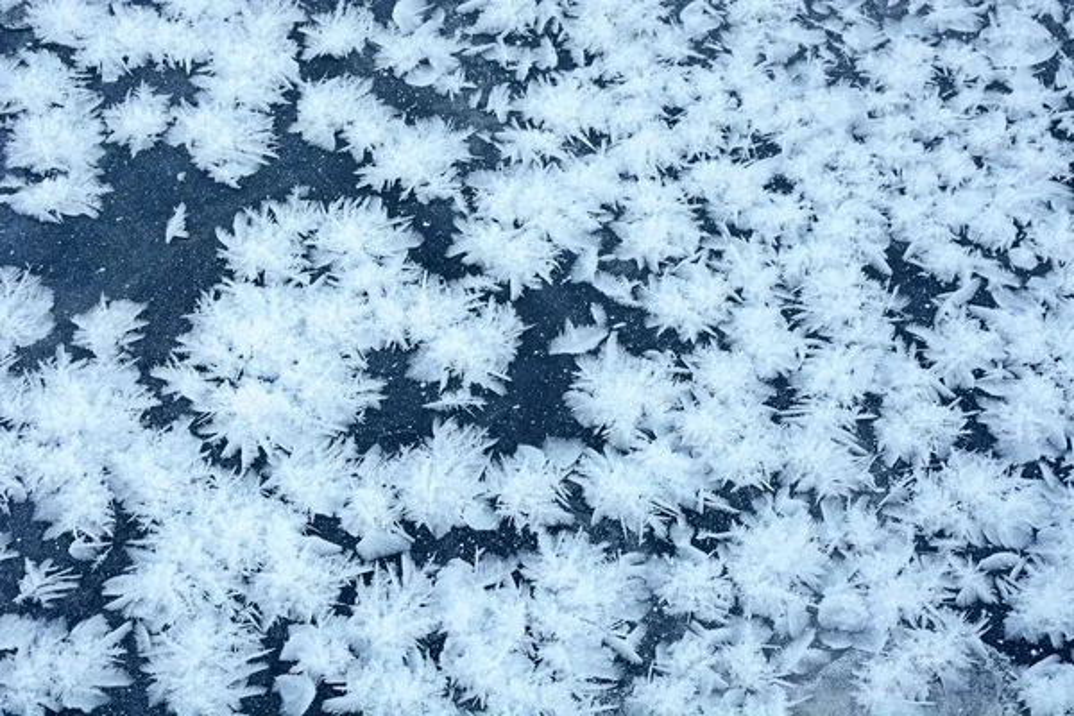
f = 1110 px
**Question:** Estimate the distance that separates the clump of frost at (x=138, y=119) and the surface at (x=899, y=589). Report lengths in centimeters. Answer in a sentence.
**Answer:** Between the clump of frost at (x=138, y=119) and the surface at (x=899, y=589), the distance is 46.6 cm.

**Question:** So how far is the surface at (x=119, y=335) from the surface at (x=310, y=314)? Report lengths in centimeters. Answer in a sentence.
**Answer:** The surface at (x=310, y=314) lies at a distance from the surface at (x=119, y=335) of about 9.6 cm.

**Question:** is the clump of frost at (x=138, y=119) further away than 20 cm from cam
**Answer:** yes

